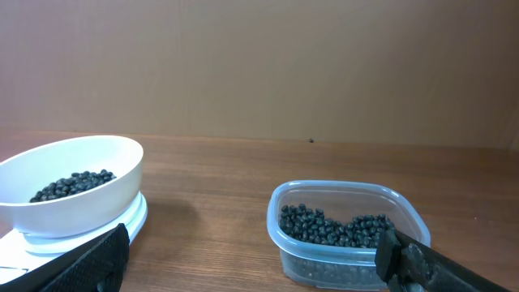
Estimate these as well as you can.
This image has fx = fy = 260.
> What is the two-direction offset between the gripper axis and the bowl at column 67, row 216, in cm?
19.5 centimetres left, then 10.5 centimetres down.
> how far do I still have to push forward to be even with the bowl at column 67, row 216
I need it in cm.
13.9 centimetres.
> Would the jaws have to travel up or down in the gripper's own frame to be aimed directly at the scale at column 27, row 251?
Down.
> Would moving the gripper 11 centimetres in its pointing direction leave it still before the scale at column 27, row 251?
Yes.
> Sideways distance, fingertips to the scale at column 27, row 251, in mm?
257 millimetres left.
